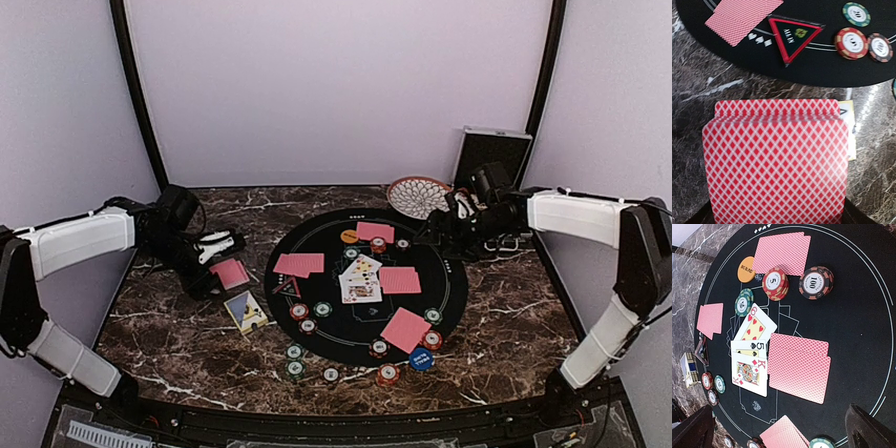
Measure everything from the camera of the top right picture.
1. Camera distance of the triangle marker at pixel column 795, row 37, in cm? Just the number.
17.0
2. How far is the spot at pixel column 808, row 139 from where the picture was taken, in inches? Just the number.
2.4
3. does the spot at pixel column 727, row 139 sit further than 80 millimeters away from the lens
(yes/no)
No
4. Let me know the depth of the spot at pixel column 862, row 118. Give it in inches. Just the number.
6.9
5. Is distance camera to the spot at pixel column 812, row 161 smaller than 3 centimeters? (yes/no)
No
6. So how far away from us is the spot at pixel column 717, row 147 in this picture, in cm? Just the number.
5.9
